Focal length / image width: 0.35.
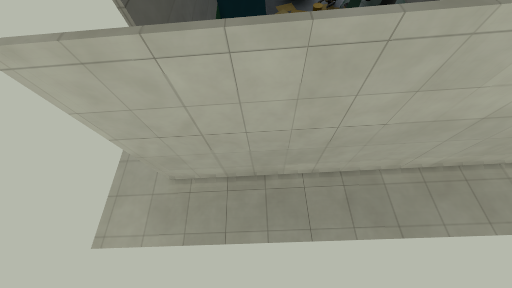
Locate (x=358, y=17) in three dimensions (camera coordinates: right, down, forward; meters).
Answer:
(0.343, -0.424, 0.643)

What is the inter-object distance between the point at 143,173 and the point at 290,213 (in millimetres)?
1669

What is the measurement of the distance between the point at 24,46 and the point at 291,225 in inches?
77.96

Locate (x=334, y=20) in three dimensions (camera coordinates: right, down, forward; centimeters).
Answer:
(26.5, -41.8, 65.0)

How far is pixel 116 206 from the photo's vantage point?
6.608ft

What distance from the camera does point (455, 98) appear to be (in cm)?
103.0

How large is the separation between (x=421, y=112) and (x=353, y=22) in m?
0.833

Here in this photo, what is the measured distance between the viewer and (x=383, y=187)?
6.329 ft

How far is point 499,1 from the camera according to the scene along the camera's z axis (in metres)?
0.627

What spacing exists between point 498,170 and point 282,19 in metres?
2.762

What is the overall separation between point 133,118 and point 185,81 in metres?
0.471

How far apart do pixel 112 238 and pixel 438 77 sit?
2.739 m

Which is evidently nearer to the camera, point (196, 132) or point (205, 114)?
point (205, 114)

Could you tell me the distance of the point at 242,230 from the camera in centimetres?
182.9

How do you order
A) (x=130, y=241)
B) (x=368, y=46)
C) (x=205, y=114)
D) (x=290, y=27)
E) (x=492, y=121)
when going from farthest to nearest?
(x=130, y=241), (x=492, y=121), (x=205, y=114), (x=368, y=46), (x=290, y=27)

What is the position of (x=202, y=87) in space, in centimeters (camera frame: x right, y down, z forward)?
(-25.2, -26.6, 90.5)

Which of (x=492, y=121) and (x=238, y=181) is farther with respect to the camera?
(x=238, y=181)

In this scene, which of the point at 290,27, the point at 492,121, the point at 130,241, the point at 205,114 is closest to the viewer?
the point at 290,27

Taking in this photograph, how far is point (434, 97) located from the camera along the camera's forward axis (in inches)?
40.06

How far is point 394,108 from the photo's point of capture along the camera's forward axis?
43.00 inches

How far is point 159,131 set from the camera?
4.053 feet

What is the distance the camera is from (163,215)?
76.40 inches

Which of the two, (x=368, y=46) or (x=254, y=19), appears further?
(x=368, y=46)
